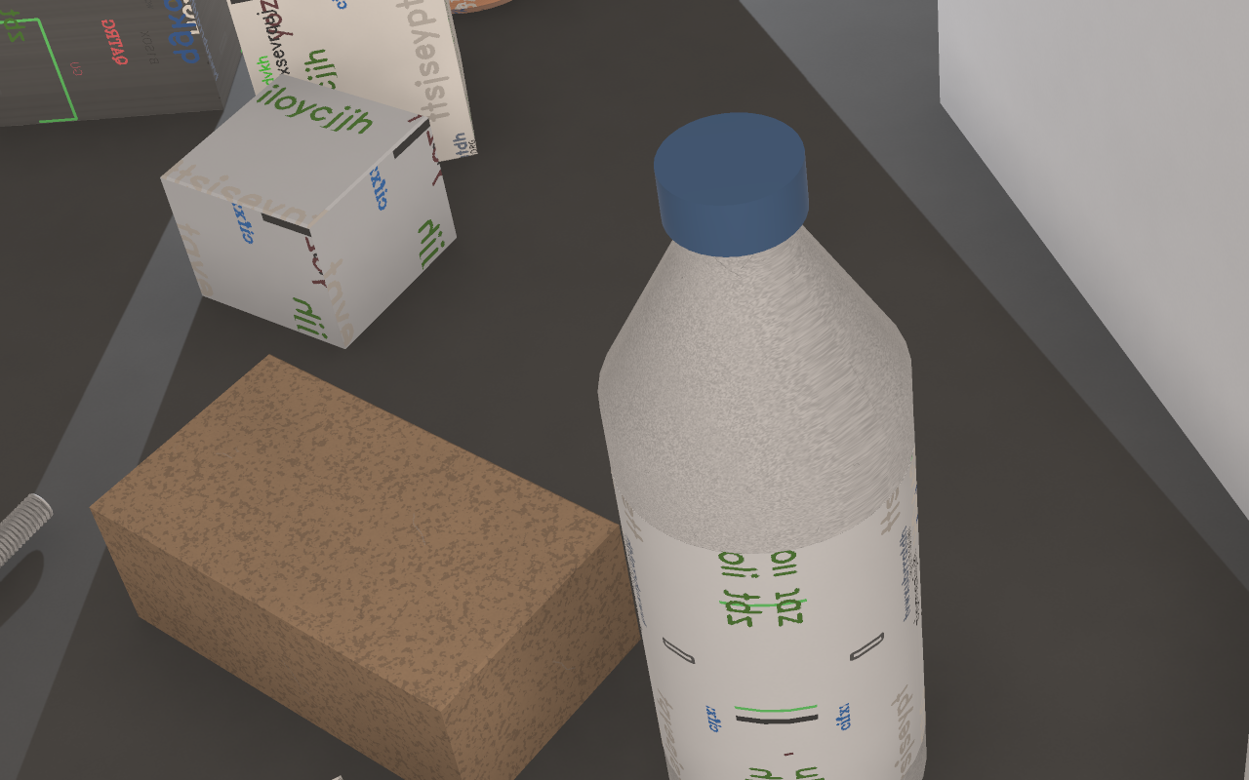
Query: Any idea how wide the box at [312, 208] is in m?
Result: I'd estimate 0.094 metres.
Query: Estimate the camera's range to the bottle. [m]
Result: Close to 0.415 metres.
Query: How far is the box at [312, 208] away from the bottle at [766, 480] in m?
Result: 0.272 metres or so.
